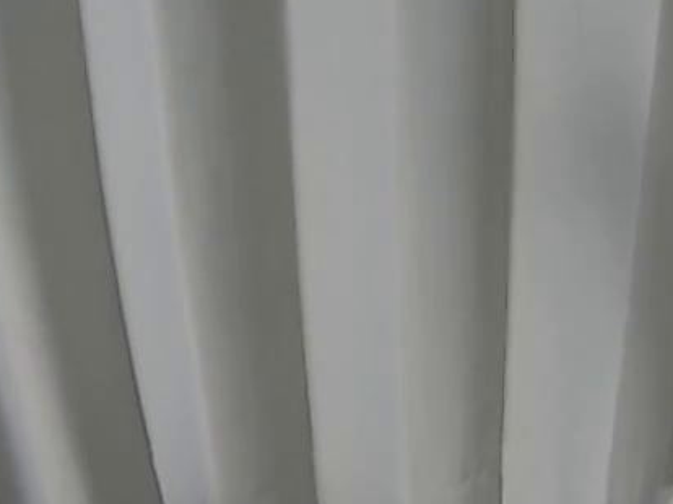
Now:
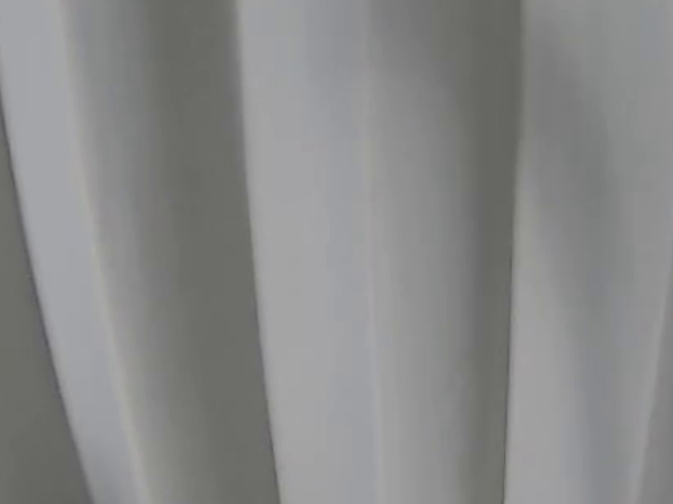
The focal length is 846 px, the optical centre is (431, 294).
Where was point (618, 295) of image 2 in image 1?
[597, 233]
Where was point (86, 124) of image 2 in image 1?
[168, 86]
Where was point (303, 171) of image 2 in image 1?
[339, 129]
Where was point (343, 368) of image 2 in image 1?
[370, 294]
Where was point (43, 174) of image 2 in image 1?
[125, 130]
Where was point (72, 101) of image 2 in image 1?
[157, 68]
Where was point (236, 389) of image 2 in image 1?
[279, 314]
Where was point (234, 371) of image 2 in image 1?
[278, 299]
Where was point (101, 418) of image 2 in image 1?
[164, 338]
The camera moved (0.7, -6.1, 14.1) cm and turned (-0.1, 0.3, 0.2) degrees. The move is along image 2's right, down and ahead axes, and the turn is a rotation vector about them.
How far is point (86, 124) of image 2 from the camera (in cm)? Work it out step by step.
In image 1: (168, 86)
Lens distortion: too large to triangulate
Estimated depth ≈ 54.0 cm
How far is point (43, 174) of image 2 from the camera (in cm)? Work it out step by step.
In image 1: (125, 130)
Lens distortion: too large to triangulate
Estimated depth ≈ 59.6 cm
